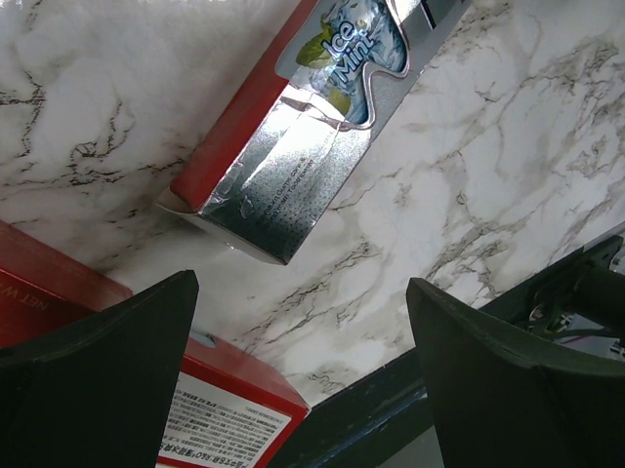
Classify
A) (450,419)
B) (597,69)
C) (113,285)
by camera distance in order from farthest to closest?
(597,69), (113,285), (450,419)

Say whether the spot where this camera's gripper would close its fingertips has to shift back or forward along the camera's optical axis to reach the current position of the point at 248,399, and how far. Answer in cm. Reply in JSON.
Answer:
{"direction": "forward", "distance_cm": 2.5}

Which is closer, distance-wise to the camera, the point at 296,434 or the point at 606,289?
the point at 296,434

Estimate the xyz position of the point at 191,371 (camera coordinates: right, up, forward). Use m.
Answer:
(-0.049, -0.053, 0.151)

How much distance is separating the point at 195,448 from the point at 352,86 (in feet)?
0.543

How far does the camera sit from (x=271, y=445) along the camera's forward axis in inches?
7.71

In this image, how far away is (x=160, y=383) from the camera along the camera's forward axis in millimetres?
119

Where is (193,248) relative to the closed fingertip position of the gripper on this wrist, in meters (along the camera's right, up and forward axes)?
(-0.050, 0.014, 0.027)

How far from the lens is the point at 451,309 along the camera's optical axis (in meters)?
0.105

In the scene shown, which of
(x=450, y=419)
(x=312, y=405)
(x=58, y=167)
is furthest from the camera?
(x=312, y=405)

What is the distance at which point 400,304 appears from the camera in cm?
28.4

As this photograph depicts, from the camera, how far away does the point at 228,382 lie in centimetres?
16.3

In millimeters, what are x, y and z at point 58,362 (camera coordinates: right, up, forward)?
(-50, -24, 74)

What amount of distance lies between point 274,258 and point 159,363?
0.057 m

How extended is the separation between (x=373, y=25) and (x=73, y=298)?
0.137m

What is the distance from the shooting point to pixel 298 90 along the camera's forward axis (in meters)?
0.132

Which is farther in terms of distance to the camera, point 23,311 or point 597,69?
point 597,69

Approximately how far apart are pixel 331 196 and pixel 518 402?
0.106 meters

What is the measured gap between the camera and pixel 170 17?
137 millimetres

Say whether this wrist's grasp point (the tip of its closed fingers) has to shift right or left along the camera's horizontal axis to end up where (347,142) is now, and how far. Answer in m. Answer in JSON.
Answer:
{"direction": "right", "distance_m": 0.019}

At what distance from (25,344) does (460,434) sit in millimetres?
105

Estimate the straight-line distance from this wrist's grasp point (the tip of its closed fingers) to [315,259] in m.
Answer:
0.072

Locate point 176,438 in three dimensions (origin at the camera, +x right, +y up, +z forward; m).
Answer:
(-0.058, -0.084, 0.159)

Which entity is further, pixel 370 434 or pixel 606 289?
pixel 606 289

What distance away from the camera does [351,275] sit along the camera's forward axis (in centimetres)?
24.2

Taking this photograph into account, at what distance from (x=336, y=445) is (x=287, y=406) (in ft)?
0.480

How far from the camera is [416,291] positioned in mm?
135
